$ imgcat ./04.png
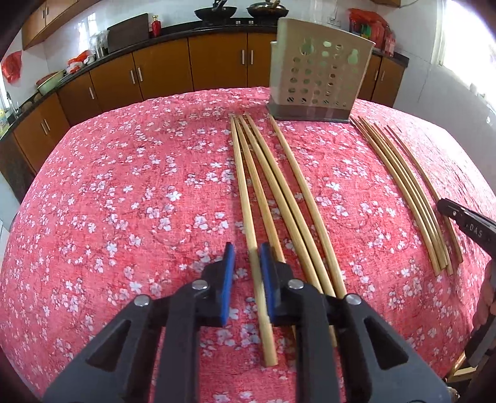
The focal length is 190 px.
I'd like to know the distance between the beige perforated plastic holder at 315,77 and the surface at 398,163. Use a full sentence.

A straight line from the beige perforated plastic holder at 315,77 to the surface at 398,163 would be 6.3 inches long.

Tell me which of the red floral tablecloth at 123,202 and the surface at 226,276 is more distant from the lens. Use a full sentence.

Ranking the red floral tablecloth at 123,202 and the surface at 226,276 by depth, the farther comes out as the red floral tablecloth at 123,202.

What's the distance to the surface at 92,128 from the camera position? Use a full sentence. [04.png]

The surface at 92,128 lies at roughly 10.2 inches from the camera.

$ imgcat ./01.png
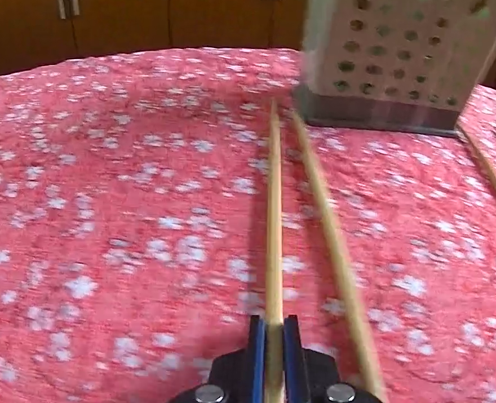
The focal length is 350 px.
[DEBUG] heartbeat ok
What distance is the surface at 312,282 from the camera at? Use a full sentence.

The range from the camera to the surface at 312,282 is 5.7 inches.

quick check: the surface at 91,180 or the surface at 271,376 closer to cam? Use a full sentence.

In the depth comparison of the surface at 91,180 and the surface at 271,376, the closer one is the surface at 271,376.

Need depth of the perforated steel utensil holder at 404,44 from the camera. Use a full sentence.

The distance from the camera to the perforated steel utensil holder at 404,44 comes out to 7.4 inches.

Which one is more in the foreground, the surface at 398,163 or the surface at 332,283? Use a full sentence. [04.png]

Of the surface at 332,283 and the surface at 398,163, the one nearer the lens is the surface at 332,283.

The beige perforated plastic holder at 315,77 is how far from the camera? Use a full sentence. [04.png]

The distance from the camera to the beige perforated plastic holder at 315,77 is 7.7 inches.

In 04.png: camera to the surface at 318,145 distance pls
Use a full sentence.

The distance from the camera to the surface at 318,145 comes out to 8.3 inches.

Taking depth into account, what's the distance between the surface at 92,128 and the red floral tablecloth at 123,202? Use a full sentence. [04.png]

The distance from the surface at 92,128 to the red floral tablecloth at 123,202 is 10.0 inches.

